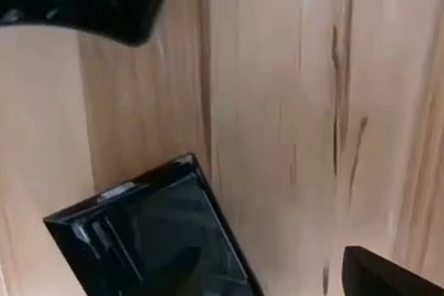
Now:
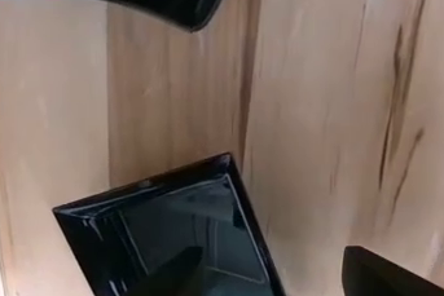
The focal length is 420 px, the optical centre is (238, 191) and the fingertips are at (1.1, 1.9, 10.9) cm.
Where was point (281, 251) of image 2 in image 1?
[253, 243]
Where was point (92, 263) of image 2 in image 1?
[85, 267]
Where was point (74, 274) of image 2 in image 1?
[72, 281]
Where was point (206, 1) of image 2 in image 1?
[147, 20]
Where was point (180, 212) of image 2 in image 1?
[161, 214]
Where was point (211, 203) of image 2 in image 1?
[186, 205]
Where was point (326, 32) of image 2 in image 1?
[271, 37]
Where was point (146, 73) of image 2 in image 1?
[117, 86]
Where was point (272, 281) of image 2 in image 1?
[246, 271]
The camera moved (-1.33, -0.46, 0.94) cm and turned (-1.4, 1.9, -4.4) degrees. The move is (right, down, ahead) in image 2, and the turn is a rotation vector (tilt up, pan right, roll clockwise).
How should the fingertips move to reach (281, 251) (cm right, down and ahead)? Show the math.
Match in image 1: (253, 243)
Lens distortion: small
Without the rotation = (253, 243) rotated by (1.4, -1.9, 4.4) degrees = (235, 233)
Parallax in x = 235 - 281 = -46 px
Pixels from centre = 235 - 238 = -3 px
Depth = (focal length * move right - pixels from centre * move ahead) / parallax = (420 * (-1.33) - (-3) * 0.94) / (-46) = (-558.6 - (-2.82)) / (-46) = -555.78 / (-46) = 12.1 cm
Right of the camera = (x - centre x) * depth / focal length = (281 - 238) * 12.1 / 420 = 1.2 cm
Down from the camera = (y - centre y) * depth / focal length = (251 - 191) * 12.1 / 420 = 1.7 cm
Offset = (right, down, depth) - fingertips = (1.2, 1.7, 12.1) - (1.1, 1.9, 10.9) = (0.1, -0.2, 1.2) cm
Is that point where the fingertips would close? maybe
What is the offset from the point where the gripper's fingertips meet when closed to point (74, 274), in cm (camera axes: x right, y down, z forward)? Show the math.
Match in image 1: (72, 281)
Lens distortion: small
Without the rotation = (72, 281) rotated by (1.4, -1.9, 4.4) degrees = (50, 258)
Parallax in x = 50 - 74 = -24 px
Pixels from centre = 50 - 238 = -188 px
Depth = (focal length * move right - pixels from centre * move ahead) / parallax = (420 * (-1.33) - (-188) * 0.94) / (-24) = (-558.6 - (-176.72)) / (-24) = -381.88 / (-24) = 15.9 cm
Right of the camera = (x - centre x) * depth / focal length = (74 - 238) * 15.9 / 420 = -6.2 cm
Down from the camera = (y - centre y) * depth / focal length = (274 - 191) * 15.9 / 420 = 3.1 cm
Offset = (right, down, depth) - fingertips = (-6.2, 3.1, 15.9) - (1.1, 1.9, 10.9) = (-7.3, 1.2, 5.0) cm
Is that point where the fingertips would close? no
